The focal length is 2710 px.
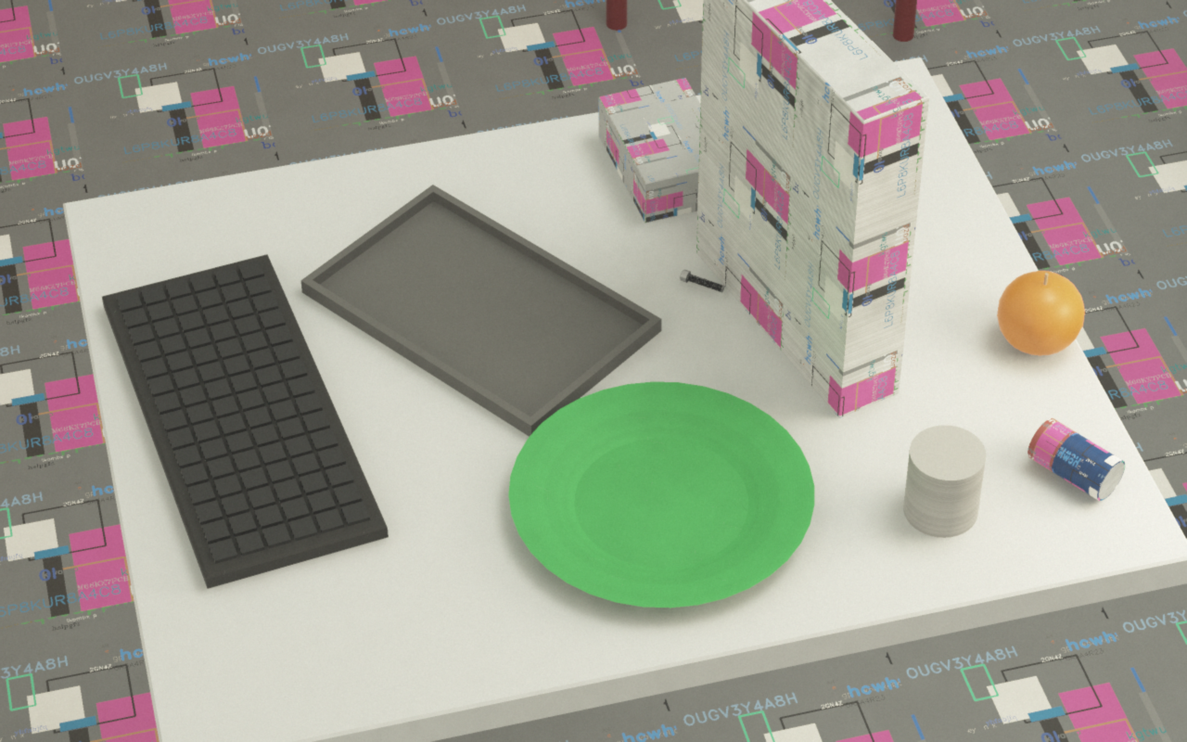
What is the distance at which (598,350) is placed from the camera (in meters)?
2.01

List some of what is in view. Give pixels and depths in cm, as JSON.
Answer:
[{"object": "plate", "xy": [661, 494], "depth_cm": 190.7}, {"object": "keyboard", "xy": [242, 421], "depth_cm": 194.3}]

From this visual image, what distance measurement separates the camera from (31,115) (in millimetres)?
3477

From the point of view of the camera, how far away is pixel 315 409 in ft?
6.40

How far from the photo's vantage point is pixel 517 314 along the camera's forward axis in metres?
2.04

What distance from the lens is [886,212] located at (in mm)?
1839

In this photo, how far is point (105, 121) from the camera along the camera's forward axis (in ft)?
11.38

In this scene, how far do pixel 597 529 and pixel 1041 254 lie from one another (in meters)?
1.51

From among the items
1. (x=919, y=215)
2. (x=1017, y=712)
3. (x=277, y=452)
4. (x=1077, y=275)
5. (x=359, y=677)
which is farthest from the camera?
(x=1077, y=275)

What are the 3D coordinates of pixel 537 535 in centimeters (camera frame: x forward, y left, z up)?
(186.7, 3.9, -11.4)

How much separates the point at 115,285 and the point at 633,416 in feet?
1.39

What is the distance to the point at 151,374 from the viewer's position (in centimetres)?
197.7

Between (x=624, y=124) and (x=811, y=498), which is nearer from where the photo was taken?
(x=811, y=498)

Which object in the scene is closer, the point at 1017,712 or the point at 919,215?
the point at 919,215

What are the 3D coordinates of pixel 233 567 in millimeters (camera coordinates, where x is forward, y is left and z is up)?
(1849, 246, -134)

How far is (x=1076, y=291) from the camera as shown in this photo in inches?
78.17

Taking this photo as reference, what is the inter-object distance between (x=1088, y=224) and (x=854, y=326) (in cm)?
148.1

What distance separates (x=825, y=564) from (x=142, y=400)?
0.51m
